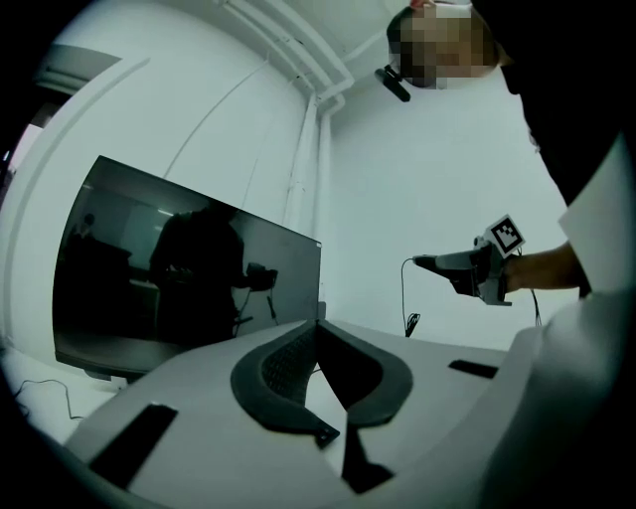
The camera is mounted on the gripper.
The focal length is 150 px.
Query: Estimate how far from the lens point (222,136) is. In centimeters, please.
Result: roughly 48.0 centimeters
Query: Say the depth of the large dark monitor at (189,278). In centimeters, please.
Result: roughly 22.4 centimeters
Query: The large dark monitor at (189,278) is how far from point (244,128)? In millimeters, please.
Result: roughly 739 millimeters
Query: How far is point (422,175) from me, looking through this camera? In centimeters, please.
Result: roughly 75.1 centimeters
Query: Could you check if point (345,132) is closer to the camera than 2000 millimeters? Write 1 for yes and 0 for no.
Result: 1
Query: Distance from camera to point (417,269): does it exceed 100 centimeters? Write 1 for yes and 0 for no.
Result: 0
